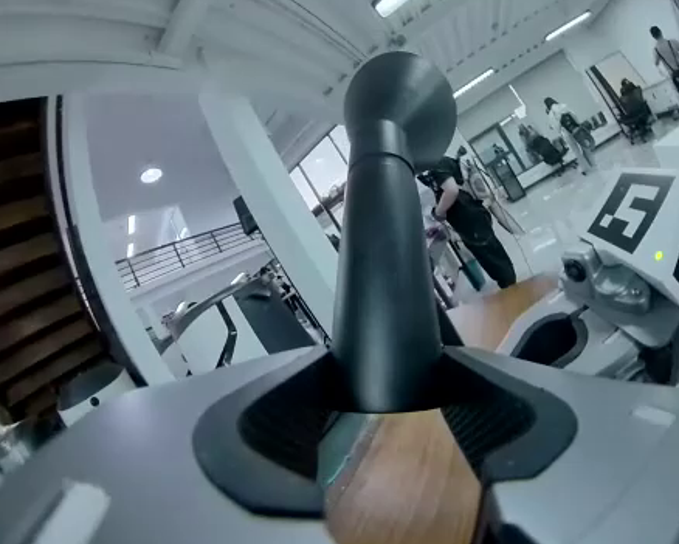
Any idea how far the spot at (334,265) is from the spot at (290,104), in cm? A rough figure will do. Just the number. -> 182
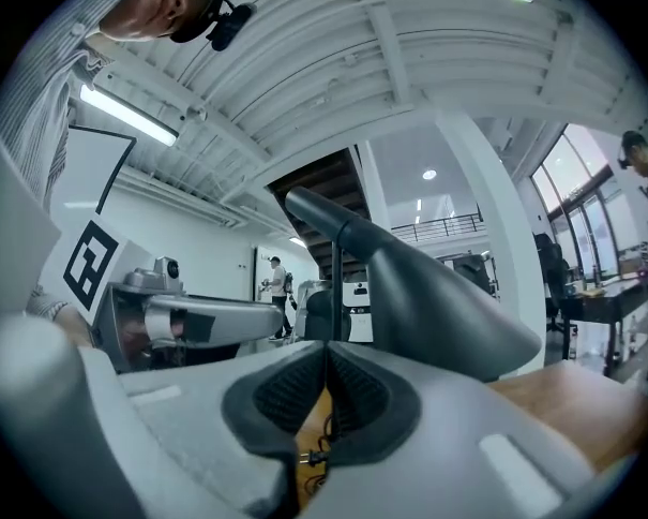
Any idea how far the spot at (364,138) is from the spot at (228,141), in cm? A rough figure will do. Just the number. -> 149
